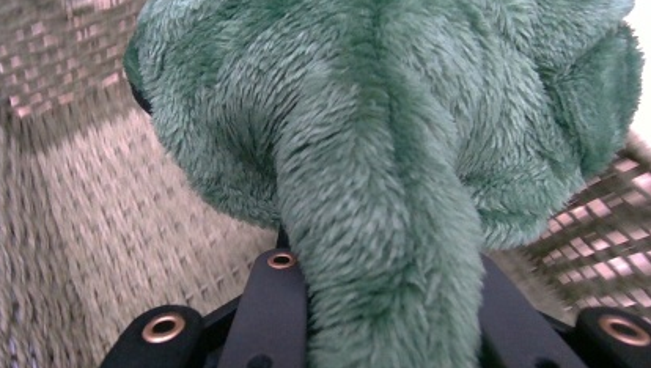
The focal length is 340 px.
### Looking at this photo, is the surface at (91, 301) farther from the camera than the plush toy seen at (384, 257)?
yes

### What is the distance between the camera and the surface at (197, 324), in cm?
6.5

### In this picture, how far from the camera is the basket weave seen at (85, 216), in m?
0.232

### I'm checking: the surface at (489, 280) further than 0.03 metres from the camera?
yes

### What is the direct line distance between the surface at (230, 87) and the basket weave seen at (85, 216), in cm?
21.5

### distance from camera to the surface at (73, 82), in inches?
10.3

